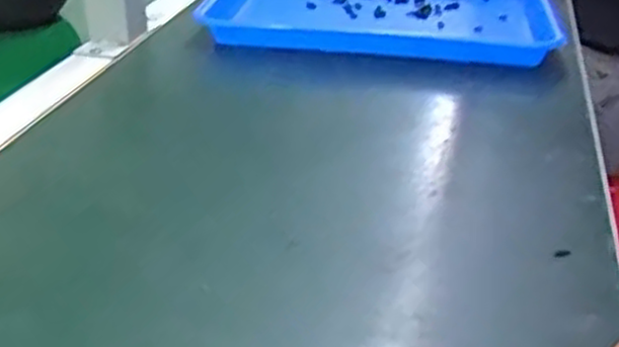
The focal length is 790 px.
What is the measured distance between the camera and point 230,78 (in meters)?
0.744

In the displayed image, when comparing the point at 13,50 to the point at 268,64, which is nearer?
the point at 268,64

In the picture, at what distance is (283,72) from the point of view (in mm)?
725

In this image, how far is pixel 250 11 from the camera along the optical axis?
30.70 inches

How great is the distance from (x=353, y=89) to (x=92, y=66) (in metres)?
0.225

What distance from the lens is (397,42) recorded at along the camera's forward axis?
0.676 m

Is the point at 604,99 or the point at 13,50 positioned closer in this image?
the point at 13,50

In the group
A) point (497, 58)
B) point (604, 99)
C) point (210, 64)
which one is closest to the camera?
point (497, 58)

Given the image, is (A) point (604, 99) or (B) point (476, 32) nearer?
(B) point (476, 32)

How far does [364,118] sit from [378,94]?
0.100ft

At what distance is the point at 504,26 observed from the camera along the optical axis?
0.763 meters

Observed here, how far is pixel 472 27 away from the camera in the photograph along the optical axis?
0.763 m

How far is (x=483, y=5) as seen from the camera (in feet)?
2.695

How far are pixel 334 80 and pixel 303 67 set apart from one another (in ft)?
0.103

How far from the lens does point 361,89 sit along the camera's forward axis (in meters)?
0.700

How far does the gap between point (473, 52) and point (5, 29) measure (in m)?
0.461

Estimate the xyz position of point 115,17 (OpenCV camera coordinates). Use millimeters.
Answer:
(-170, -137, 695)

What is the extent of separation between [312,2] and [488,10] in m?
0.184

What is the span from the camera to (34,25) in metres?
0.801

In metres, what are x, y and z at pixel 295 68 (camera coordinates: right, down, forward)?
(-0.013, -0.096, 0.718)

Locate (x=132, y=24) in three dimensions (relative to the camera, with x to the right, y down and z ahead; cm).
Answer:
(-15.7, -13.2, 70.0)

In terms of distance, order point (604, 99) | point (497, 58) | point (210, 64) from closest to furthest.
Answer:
point (497, 58), point (210, 64), point (604, 99)

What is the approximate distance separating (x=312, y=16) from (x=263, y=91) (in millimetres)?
105
